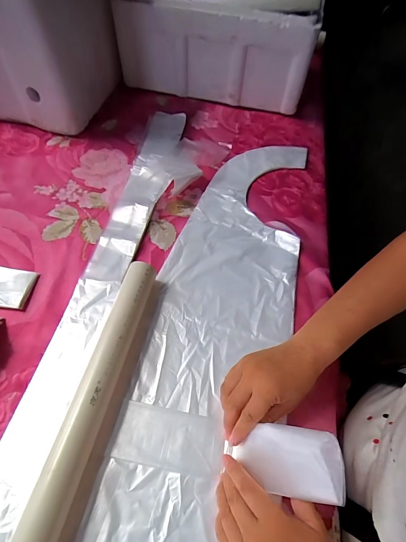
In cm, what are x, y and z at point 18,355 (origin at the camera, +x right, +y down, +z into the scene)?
(-23.2, 11.1, 35.6)

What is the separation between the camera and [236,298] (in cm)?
42.3

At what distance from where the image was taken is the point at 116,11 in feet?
2.025

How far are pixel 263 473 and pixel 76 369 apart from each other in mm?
242

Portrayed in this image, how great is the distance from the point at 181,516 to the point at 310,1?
816 mm

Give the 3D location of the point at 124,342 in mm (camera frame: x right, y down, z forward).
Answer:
(-94, 90, 340)

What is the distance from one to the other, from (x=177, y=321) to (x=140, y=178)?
277 mm

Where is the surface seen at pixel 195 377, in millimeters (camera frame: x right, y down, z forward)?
(-9, 136, 350)

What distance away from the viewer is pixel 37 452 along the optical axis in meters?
0.289

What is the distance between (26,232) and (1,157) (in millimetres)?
194

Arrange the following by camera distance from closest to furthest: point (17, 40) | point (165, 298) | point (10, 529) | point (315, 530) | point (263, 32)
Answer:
point (315, 530)
point (10, 529)
point (165, 298)
point (17, 40)
point (263, 32)

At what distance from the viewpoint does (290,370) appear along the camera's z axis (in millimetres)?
299

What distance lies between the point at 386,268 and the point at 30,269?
473mm

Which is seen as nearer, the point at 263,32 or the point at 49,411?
the point at 49,411

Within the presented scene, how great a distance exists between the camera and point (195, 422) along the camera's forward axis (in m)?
0.317

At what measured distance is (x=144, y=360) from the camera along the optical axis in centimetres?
36.1

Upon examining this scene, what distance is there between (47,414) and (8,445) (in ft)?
0.155

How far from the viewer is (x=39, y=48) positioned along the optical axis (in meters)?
0.504

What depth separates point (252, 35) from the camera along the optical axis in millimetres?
621

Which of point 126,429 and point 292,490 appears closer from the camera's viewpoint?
point 292,490

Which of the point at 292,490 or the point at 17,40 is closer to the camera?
the point at 292,490

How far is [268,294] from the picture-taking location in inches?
16.81

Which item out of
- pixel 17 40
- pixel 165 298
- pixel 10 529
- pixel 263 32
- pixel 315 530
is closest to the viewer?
pixel 315 530
